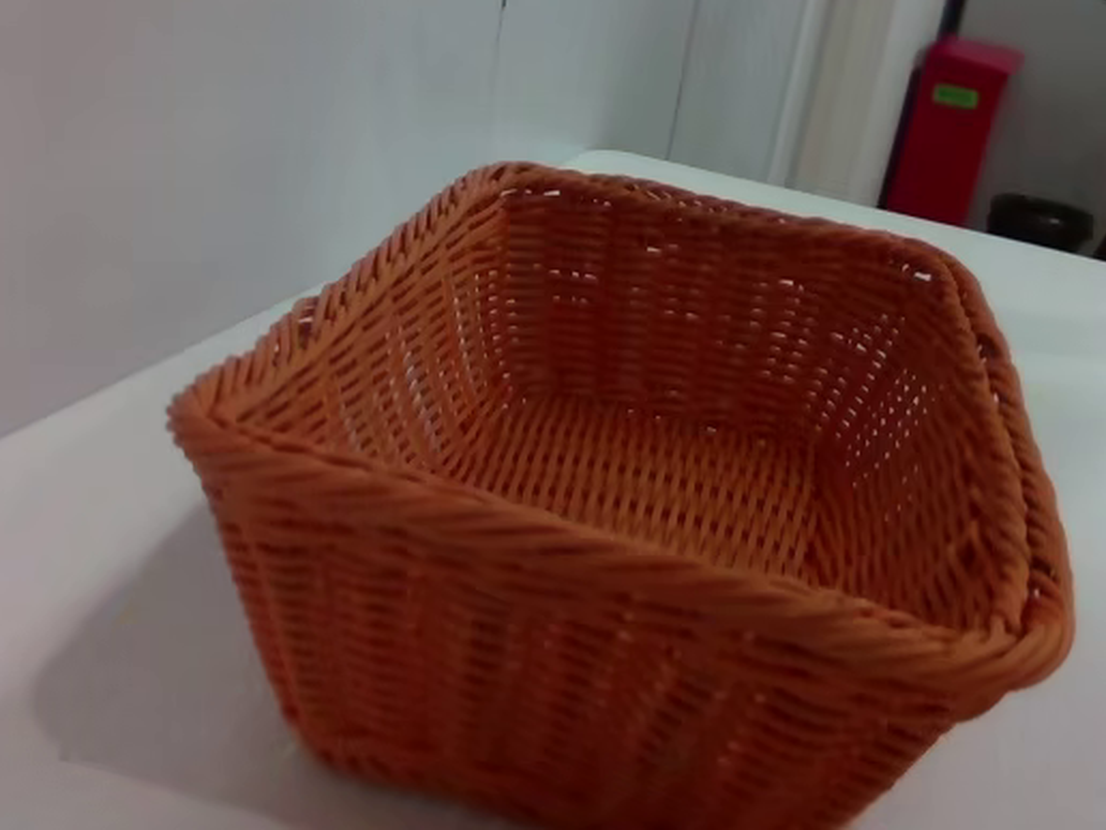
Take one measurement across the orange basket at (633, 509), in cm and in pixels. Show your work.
Physical span ≈ 20.4 cm
Edge pixels: (206, 496), (1053, 496)
Apparent span = 1053 - 206 = 847 px
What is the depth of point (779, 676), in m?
0.259
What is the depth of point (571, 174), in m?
0.511
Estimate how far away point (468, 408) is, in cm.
47.5
